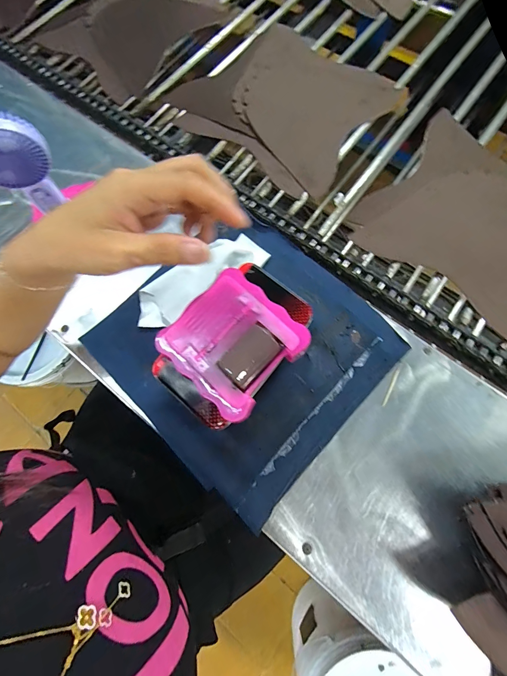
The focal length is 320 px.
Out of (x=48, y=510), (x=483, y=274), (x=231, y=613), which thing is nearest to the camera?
(x=48, y=510)

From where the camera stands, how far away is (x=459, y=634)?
1.212ft

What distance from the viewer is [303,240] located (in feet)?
1.552

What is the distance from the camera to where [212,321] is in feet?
0.963

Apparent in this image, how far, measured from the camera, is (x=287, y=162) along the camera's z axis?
1.595ft

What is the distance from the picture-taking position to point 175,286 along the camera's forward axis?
430 mm

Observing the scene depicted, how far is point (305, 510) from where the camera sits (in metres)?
0.392

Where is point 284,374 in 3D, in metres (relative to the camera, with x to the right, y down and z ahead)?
(0.038, 0.041, 0.412)

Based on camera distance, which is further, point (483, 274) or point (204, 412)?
point (483, 274)

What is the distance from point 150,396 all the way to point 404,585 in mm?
342

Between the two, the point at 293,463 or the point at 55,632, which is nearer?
the point at 55,632

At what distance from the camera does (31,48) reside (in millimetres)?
528

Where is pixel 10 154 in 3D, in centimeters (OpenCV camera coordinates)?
(-25.9, -19.8, 30.5)

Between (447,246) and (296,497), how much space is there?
402 millimetres

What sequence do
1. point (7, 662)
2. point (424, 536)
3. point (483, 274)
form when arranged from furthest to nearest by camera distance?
1. point (483, 274)
2. point (424, 536)
3. point (7, 662)

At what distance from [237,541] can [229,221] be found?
0.511 metres

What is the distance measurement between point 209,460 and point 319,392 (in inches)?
6.02

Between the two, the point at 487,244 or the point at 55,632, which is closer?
the point at 55,632

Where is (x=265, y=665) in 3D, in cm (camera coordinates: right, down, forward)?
(2.7, 90.6, 102.2)

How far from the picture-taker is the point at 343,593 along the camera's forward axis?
37.7cm

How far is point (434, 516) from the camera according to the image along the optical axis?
1.283 feet

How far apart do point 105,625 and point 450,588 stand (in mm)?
350

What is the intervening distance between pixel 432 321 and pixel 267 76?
0.494 meters
